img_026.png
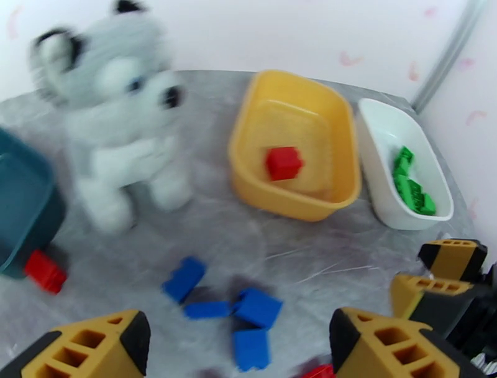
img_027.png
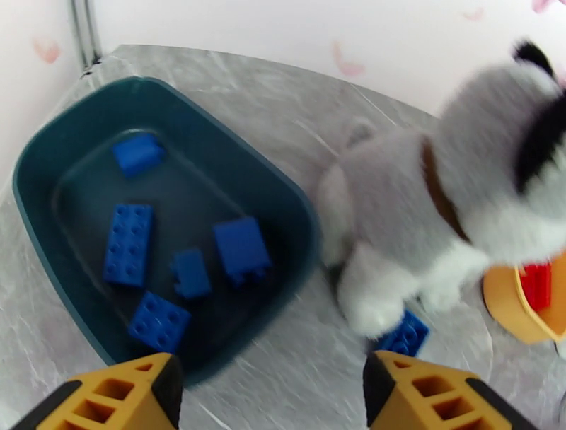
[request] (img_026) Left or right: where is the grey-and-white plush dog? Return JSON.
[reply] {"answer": "left"}
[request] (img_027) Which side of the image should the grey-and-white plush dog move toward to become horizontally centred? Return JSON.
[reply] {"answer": "left"}
